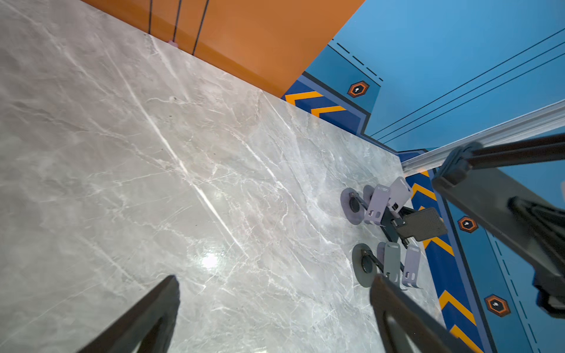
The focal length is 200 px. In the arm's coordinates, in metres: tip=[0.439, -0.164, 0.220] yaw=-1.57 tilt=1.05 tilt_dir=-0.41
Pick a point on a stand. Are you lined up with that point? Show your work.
Stand: at (489, 199)
Spot straight below the gripper: (183, 279)
Offset right in the image: about 0.216 m
Offset up in the image: about 0.066 m
Image right, in the arm's axes = (cos(yaw), sin(yaw)) = (cos(-1.57), sin(-1.57)) = (0.001, -1.000)
Image up, in the arm's axes = (-sin(yaw), cos(yaw)) = (1.000, 0.001)
Move = offset right * image right + offset up * image up = 0.216 * (0.001, -1.000) + 0.066 * (1.000, 0.001) = (0.066, -0.216) m
New position = tip + move = (0.439, -0.164) + (0.066, -0.216) = (0.505, -0.380) m
Length of the move = sqrt(0.066^2 + (-0.216)^2) = 0.226 m
Lined up (within 0.02 m)? 0.226 >= 0.02, so no
